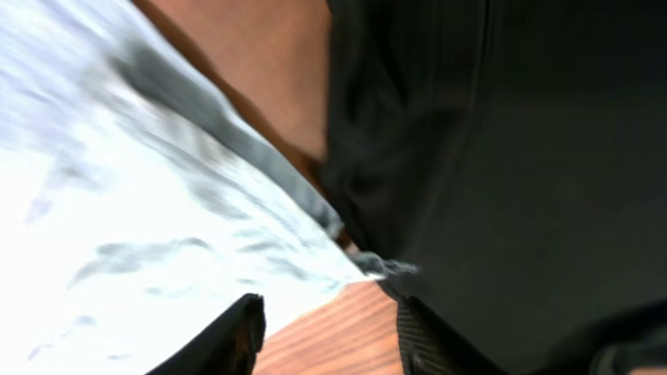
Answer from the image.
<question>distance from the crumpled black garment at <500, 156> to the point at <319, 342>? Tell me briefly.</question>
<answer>Close to 17.9 centimeters.</answer>
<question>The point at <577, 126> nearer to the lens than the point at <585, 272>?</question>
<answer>yes</answer>
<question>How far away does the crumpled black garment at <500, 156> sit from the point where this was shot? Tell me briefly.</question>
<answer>16.9 centimeters.</answer>
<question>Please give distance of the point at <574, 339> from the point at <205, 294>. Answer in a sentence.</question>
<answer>That's roughly 25.9 centimeters.</answer>
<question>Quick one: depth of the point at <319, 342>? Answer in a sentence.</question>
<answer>It's roughly 24.8 centimeters from the lens.</answer>
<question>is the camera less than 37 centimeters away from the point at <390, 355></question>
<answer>yes</answer>
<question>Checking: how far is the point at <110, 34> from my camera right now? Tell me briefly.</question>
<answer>About 14.6 centimeters.</answer>
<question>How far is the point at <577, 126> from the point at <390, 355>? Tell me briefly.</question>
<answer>Just about 19.6 centimeters.</answer>
